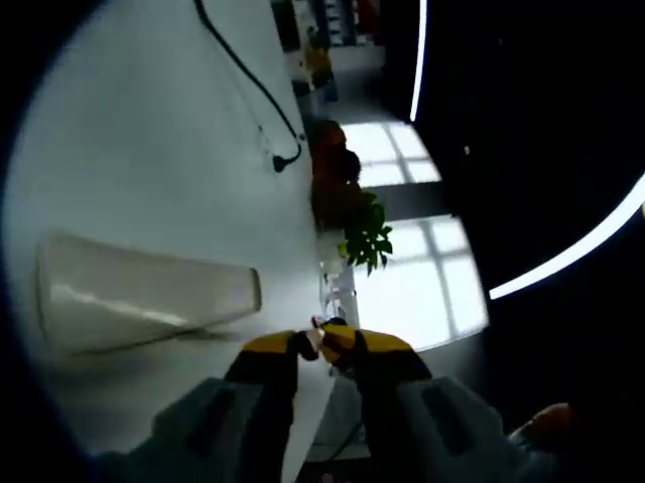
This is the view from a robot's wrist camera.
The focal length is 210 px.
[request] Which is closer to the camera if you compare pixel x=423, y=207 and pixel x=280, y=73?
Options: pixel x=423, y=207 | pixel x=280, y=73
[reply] pixel x=280, y=73
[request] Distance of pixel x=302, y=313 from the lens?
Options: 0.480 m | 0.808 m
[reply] 0.480 m
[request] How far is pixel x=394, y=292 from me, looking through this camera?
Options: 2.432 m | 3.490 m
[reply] 2.432 m
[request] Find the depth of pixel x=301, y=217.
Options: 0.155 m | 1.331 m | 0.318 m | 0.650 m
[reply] 0.650 m
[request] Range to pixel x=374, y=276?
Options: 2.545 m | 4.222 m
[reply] 2.545 m
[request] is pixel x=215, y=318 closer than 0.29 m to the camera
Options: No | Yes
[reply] Yes
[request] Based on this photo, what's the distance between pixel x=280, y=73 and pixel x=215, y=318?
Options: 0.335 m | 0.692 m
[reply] 0.692 m
